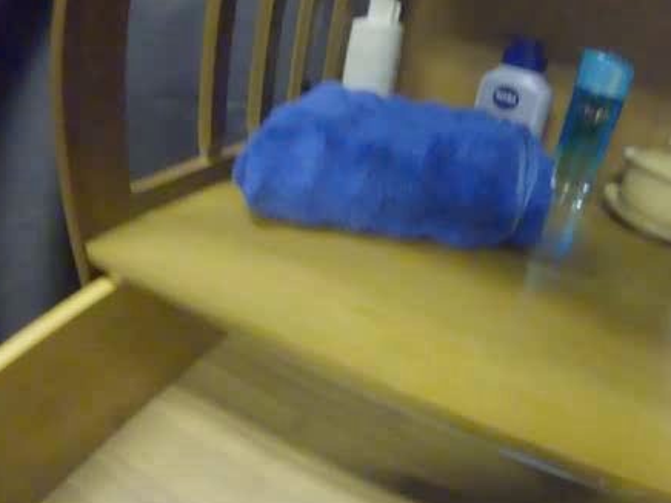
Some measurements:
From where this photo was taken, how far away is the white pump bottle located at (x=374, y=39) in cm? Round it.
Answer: 38
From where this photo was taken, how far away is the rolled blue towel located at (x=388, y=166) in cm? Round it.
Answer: 25
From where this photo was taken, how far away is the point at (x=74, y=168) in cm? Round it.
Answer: 22
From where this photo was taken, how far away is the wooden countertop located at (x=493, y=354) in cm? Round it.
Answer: 19
